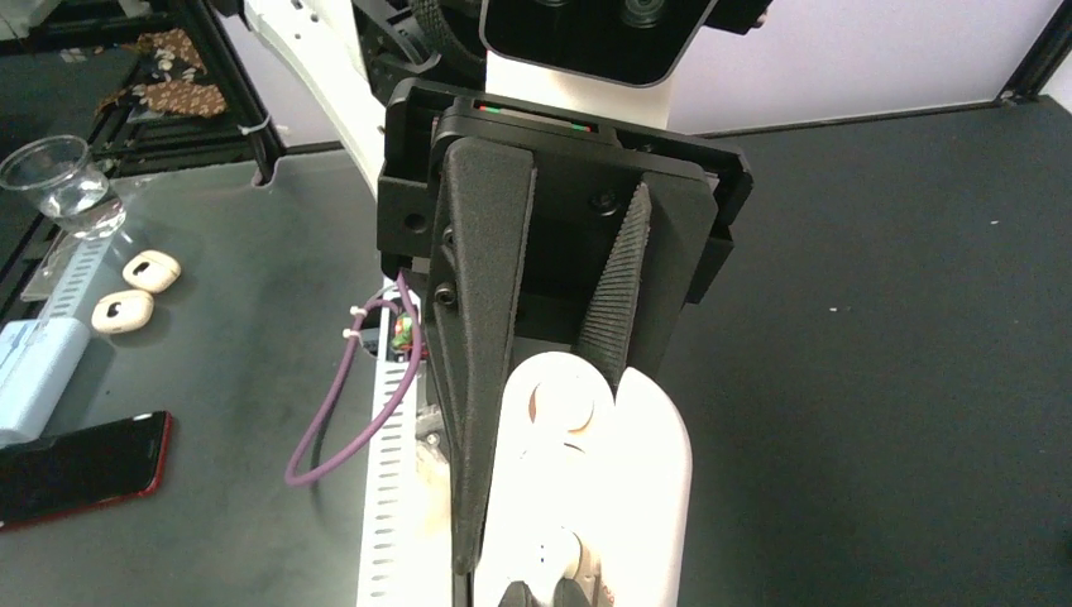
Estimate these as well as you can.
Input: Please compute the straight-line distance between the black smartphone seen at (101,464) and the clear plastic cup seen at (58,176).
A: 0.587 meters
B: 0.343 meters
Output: B
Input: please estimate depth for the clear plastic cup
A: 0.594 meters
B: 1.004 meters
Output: A
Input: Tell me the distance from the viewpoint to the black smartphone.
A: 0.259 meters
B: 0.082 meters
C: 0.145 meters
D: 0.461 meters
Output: D
